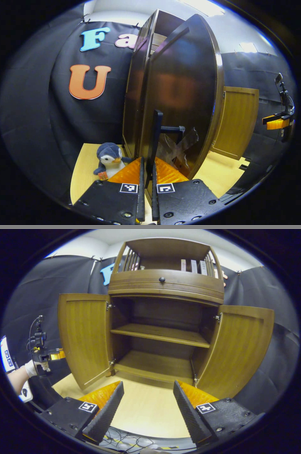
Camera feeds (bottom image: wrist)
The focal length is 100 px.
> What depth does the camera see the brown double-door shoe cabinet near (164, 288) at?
It's about 37.8 centimeters away.
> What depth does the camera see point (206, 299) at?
It's about 34.7 centimeters away.
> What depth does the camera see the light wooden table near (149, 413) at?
It's about 38.4 centimeters away.
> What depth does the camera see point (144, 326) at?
It's about 69.7 centimeters away.
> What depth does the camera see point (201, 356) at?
It's about 53.2 centimeters away.
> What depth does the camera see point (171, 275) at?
It's about 35.0 centimeters away.
